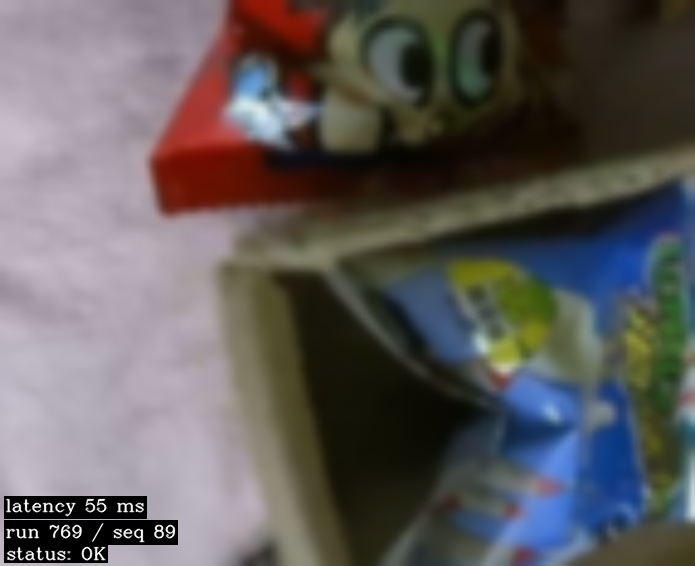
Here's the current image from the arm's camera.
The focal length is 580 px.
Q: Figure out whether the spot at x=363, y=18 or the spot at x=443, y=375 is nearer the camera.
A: The spot at x=363, y=18.
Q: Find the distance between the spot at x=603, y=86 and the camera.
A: 13.1cm.
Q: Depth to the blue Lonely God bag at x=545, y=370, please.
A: 9.4cm.
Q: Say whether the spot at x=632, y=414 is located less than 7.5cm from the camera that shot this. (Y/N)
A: N.
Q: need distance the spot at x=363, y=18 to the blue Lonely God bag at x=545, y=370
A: 6.4cm.
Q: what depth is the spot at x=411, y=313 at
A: 9.8cm.
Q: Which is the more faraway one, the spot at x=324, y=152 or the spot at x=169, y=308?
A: The spot at x=169, y=308.
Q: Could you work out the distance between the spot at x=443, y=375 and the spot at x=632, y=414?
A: 5.0cm.
